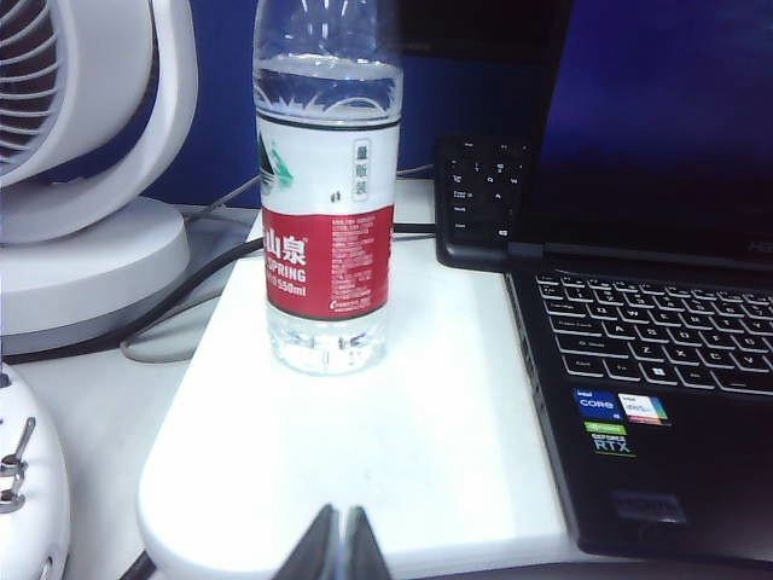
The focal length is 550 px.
Need the vertical delta between the gripper's pointing axis and the white desk fan located at (106, 91) in gripper coordinates. (Unit: cm)
up 2.4
From the wrist camera, does the white desk fan located at (106, 91) show up left or right of the gripper?
left
Tell me the distance between the camera and the white raised board located at (387, 447). (Unit: cm)
24.0
What lateral correction lines the TCP up with the white raised board located at (387, 447) in cm?
right 0.4
how far forward along the gripper's axis is the white desk fan located at (106, 91) relative to the finger tips
(Unit: cm)
28.5
